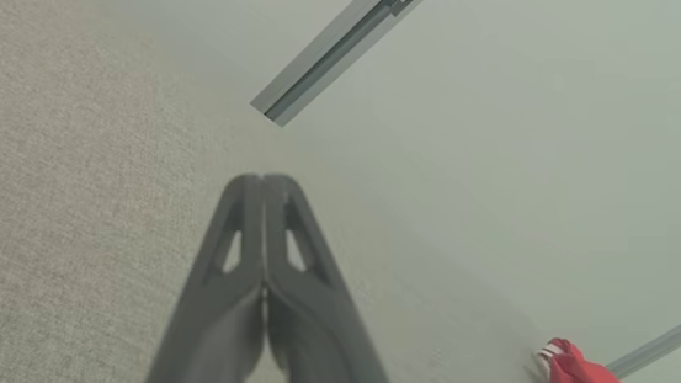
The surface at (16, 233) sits 0.22 meters from the camera.
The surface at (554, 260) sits 1.18 meters from the camera.
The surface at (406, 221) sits 1.05 meters from the camera.
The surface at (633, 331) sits 1.37 meters from the camera.
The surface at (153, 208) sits 0.30 meters from the camera.
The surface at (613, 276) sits 1.24 meters from the camera.
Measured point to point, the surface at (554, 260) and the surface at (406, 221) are 0.32 meters apart.
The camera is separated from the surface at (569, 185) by 1.06 meters.
